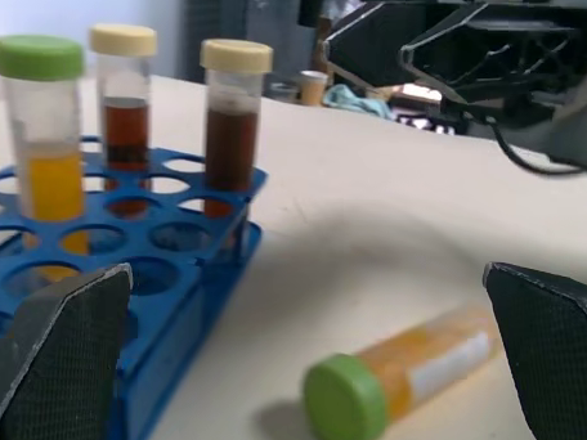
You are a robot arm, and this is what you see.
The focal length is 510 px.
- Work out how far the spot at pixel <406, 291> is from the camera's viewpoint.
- 298 millimeters
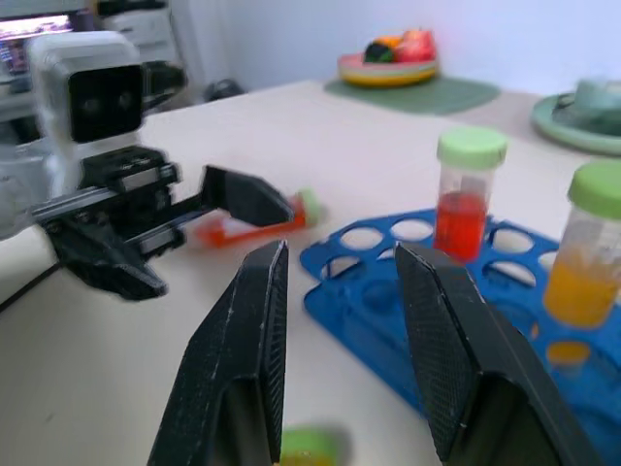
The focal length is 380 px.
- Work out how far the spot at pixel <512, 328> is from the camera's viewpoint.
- 64 millimeters
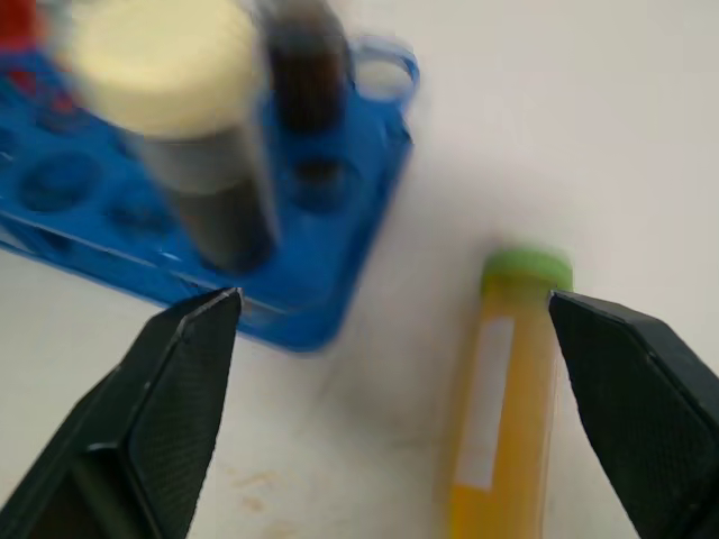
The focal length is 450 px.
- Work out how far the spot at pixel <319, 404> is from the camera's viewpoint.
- 171 millimeters
